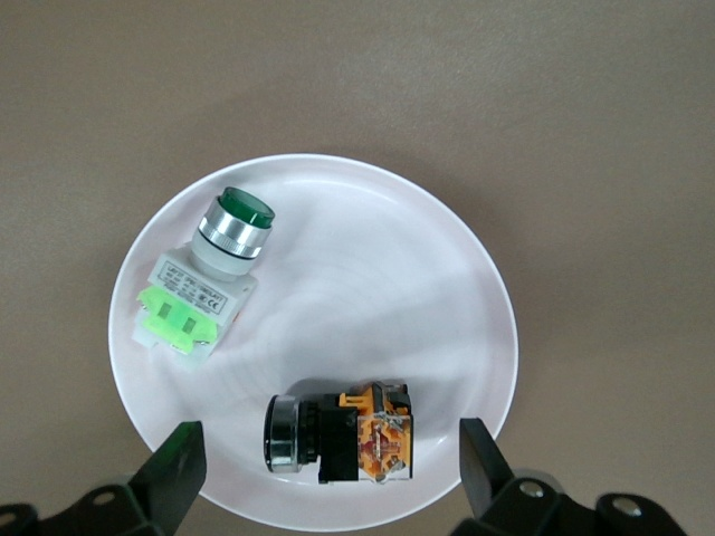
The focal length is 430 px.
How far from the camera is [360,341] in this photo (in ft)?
0.686

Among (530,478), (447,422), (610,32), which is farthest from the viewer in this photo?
(447,422)

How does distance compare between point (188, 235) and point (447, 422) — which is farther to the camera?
point (447, 422)

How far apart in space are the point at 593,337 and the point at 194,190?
0.628 ft

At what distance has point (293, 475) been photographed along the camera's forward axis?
22.5cm

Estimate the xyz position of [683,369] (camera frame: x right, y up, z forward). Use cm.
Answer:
(15.5, -4.8, 20.5)

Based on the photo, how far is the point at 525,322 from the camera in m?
0.203

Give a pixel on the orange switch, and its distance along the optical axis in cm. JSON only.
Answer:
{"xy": [341, 434], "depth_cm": 19.2}

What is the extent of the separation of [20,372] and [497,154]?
10.27 inches

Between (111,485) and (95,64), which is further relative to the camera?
(95,64)

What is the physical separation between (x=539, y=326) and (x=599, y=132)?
0.293ft

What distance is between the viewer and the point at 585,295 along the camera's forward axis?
0.198 meters

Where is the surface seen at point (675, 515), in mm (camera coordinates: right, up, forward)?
(166, -129, 225)

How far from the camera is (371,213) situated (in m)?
0.191

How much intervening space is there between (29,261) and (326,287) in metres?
0.146

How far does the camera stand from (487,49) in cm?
17.4

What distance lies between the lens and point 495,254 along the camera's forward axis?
19.6 cm

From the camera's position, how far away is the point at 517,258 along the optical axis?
0.643 ft
